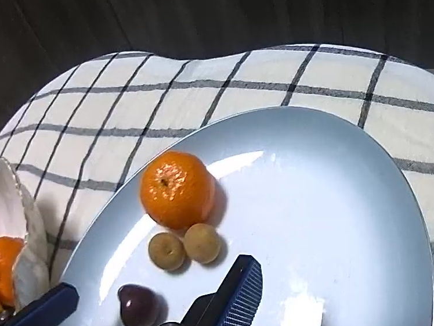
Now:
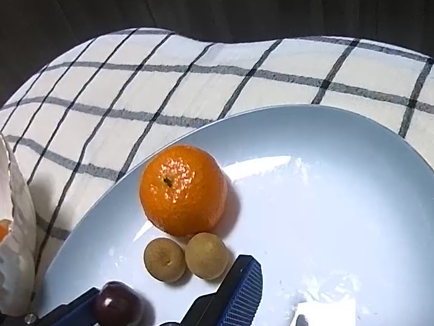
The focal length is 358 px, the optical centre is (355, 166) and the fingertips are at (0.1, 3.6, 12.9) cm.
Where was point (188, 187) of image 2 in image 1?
[182, 185]
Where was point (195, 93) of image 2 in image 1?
[178, 106]
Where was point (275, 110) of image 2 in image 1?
[250, 115]
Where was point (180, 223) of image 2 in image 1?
[177, 216]
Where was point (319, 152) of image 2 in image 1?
[292, 148]
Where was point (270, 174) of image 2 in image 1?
[250, 169]
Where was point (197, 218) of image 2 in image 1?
[191, 211]
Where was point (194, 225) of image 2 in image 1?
[189, 217]
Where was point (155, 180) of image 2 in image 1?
[153, 182]
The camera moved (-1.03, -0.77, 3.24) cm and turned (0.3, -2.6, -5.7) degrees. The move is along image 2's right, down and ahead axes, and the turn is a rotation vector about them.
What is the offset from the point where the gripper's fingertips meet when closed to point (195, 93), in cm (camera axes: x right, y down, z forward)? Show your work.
In image 1: (178, 106)
Lens distortion: too large to triangulate
Depth by eye ≈ 25.1 cm
Right of the camera ≈ -12.3 cm
Down from the camera ≈ -5.6 cm
From the fingertips = (right, down, depth) - fingertips = (-12.3, -5.6, 25.1) - (0.1, 3.6, 12.9) = (-12.4, -9.2, 12.2) cm
Between the fingers? no
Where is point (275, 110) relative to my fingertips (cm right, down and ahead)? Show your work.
In image 1: (250, 115)
Lens distortion: small
With the camera's turn undone = (250, 115) rotated by (-0.3, 2.6, 5.7) degrees = (273, 108)
Disparity in x = 273 - 275 = -2 px, too small to triangulate
Depth by eye ≈ 20.3 cm
Right of the camera ≈ -4.7 cm
Down from the camera ≈ -3.2 cm
From the fingertips = (right, down, depth) - fingertips = (-4.7, -3.2, 20.3) - (0.1, 3.6, 12.9) = (-4.8, -6.8, 7.4) cm
Between the fingers? no
